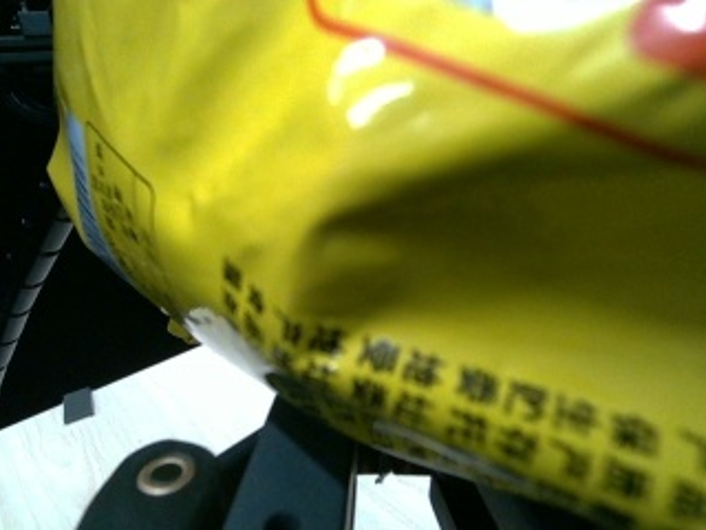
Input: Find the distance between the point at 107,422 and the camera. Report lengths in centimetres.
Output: about 34.4 cm
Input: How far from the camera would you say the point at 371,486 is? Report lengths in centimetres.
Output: about 26.4 cm
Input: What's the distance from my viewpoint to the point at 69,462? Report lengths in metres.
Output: about 0.307 m
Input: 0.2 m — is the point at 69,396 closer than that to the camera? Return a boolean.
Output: false
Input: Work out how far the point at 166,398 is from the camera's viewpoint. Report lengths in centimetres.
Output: about 36.7 cm
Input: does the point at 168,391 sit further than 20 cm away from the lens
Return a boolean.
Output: true
